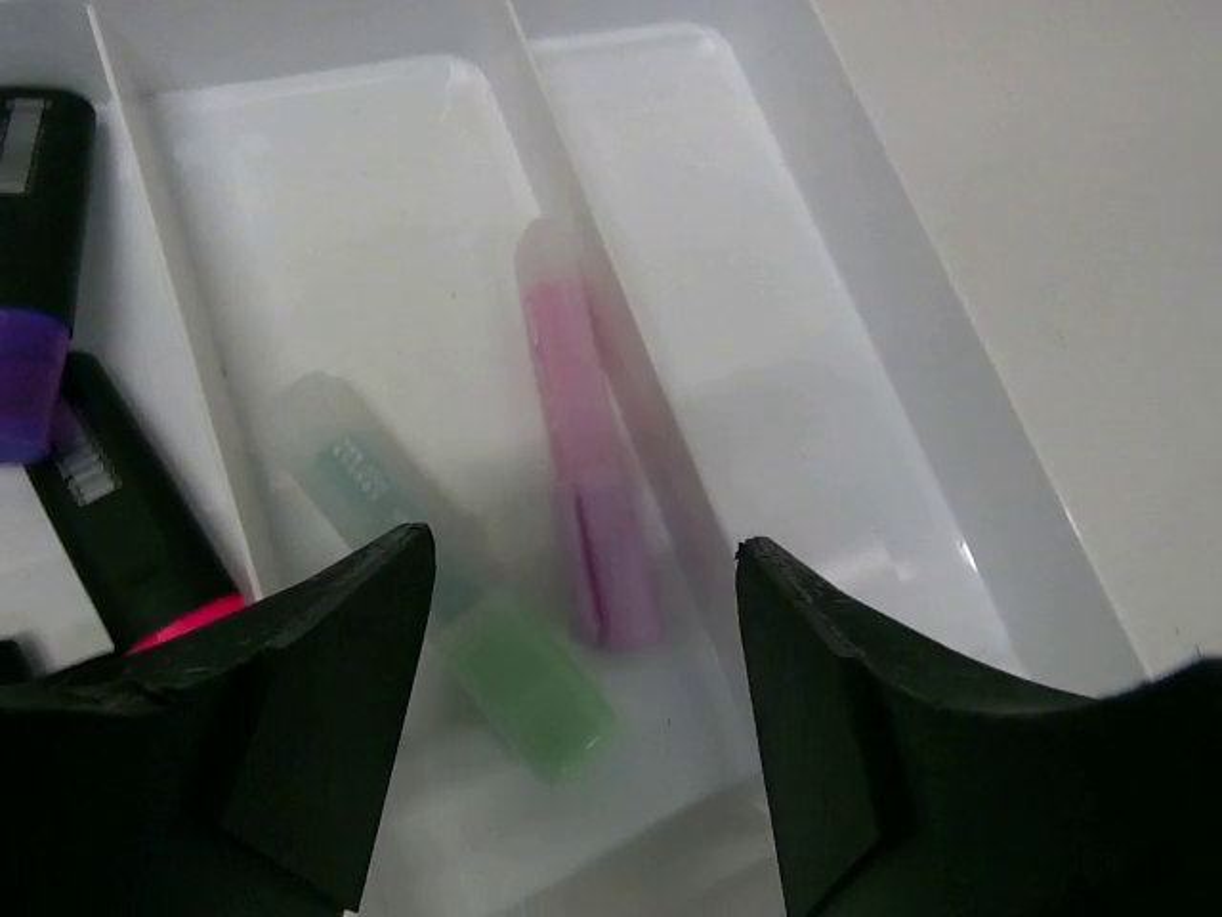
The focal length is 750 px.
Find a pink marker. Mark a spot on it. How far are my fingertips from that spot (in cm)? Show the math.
Where the fingertips would meet: pixel (580, 549), depth ≈ 14.9 cm
Pink marker: pixel (596, 495), depth ≈ 20.5 cm
Forward = object depth - fingertip depth = 20.5 - 14.9 = 5.6 cm
Right of the fingertips ≈ 0.2 cm
Down from the fingertips ≈ -0.8 cm
Straight-line distance = √(forward² + right² + down²) = √(5.6² + 0.2² + (-0.8)²) = 5.7 cm
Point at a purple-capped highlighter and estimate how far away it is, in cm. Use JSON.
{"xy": [44, 123], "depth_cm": 18.7}
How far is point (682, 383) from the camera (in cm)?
22.7
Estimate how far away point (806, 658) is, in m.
0.10
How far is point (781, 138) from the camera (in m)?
0.26
